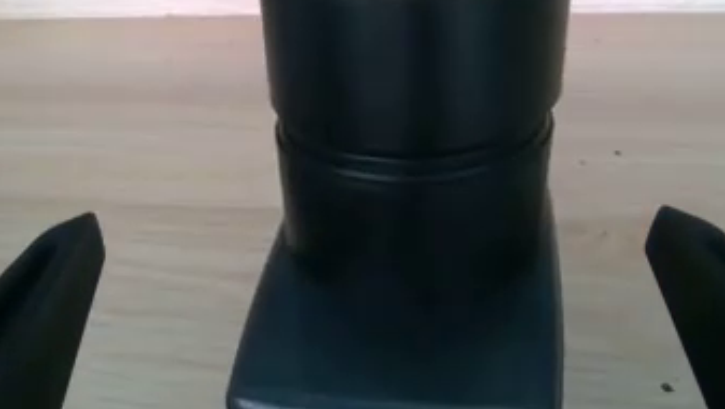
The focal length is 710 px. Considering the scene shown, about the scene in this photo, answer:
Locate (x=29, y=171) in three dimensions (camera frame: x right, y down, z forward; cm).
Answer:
(-16.0, -1.6, 33.3)

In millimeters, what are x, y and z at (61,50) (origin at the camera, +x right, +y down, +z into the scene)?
(-196, -99, 458)

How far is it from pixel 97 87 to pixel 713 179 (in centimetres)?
32.3

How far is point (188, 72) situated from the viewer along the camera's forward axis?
416mm

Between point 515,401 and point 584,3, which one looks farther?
point 584,3

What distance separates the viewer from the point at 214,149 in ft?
1.12

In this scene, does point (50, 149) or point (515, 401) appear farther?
point (50, 149)

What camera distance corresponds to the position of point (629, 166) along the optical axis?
0.31 meters

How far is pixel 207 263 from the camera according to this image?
0.872 ft

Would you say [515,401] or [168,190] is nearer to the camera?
[515,401]

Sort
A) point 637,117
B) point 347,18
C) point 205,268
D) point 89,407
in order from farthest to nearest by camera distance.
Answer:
point 637,117 → point 205,268 → point 89,407 → point 347,18

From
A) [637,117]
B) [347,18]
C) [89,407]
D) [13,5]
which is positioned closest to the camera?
[347,18]

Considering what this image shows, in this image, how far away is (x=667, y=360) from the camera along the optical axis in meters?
0.21

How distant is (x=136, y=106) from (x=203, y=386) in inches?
8.52

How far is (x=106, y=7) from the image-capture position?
498 millimetres

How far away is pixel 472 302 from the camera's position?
0.09 metres

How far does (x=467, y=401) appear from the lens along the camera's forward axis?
0.244 ft

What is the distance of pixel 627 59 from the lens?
1.248 feet

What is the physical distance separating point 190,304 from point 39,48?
300 millimetres

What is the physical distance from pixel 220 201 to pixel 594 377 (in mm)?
169

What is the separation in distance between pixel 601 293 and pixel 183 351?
14.2 cm

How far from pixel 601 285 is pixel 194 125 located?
0.704 feet

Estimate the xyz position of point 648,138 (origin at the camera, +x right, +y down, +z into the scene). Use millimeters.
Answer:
(128, -29, 327)
